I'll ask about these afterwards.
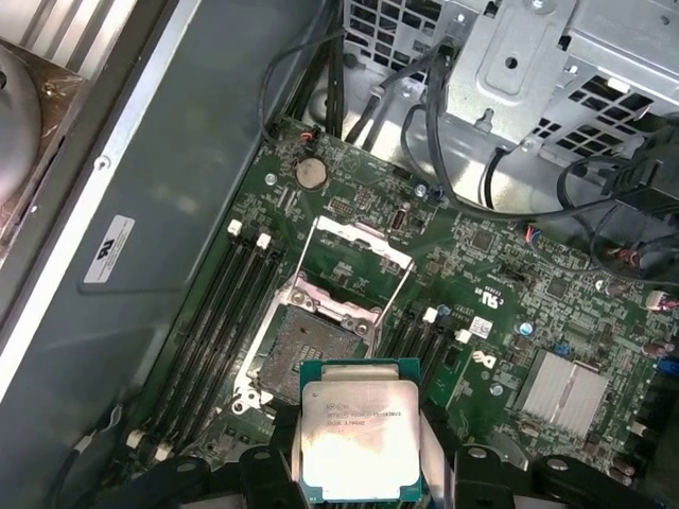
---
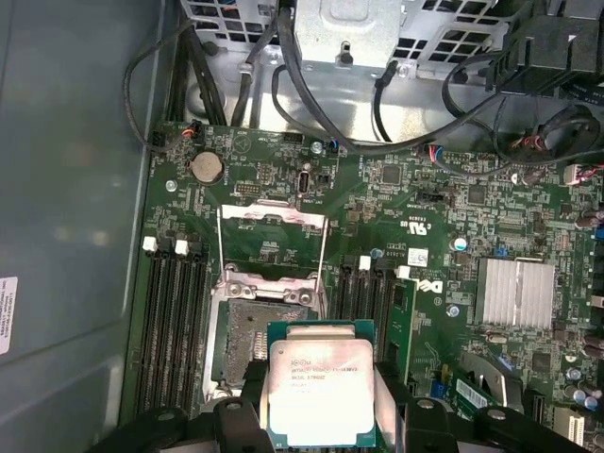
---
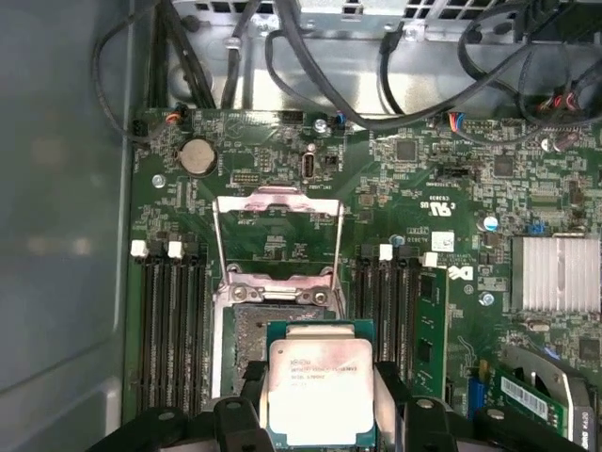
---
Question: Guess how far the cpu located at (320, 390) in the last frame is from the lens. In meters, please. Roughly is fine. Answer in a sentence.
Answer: The camera is separated from the cpu located at (320, 390) in the last frame by 0.15 m.

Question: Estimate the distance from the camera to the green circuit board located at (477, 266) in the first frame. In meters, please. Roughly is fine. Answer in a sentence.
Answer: From the lens, the green circuit board located at (477, 266) in the first frame is about 0.28 m away.

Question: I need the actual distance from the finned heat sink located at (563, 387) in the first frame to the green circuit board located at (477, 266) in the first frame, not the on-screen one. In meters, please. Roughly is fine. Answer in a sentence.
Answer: The straight-line distance between the finned heat sink located at (563, 387) in the first frame and the green circuit board located at (477, 266) in the first frame is 0.09 m.

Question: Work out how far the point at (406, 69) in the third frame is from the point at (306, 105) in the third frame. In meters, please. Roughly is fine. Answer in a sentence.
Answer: distance from the point at (406, 69) in the third frame to the point at (306, 105) in the third frame is roughly 0.07 m

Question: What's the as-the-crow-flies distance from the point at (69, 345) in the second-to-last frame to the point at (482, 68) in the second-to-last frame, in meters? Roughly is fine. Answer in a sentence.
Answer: The actual distance between the point at (69, 345) in the second-to-last frame and the point at (482, 68) in the second-to-last frame is close to 0.31 m.

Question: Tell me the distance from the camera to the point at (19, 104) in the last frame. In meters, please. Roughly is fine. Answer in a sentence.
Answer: The camera is separated from the point at (19, 104) in the last frame by 0.13 m.

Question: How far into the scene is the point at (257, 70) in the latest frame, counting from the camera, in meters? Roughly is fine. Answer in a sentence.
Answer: The point at (257, 70) in the latest frame is at a depth of 0.24 m.

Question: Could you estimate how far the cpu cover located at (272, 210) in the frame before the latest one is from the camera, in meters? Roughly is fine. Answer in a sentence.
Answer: The estimated depth of the cpu cover located at (272, 210) in the frame before the latest one from the camera is 0.25 m.

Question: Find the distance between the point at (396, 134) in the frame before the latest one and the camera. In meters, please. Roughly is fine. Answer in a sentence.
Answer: The point at (396, 134) in the frame before the latest one sits 0.26 m from the camera.

